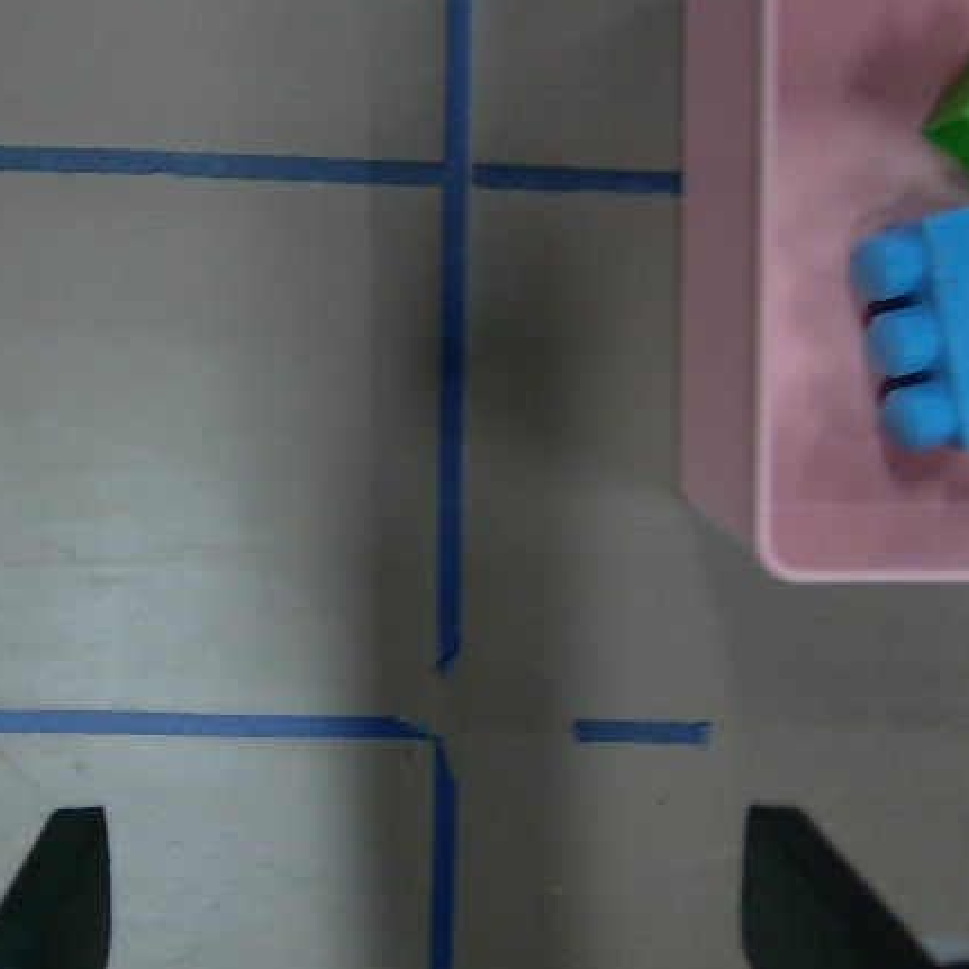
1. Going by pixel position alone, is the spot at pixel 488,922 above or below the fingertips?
Below
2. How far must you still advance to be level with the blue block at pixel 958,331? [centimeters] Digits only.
25.7
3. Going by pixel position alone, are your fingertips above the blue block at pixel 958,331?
No
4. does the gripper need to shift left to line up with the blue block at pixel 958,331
No
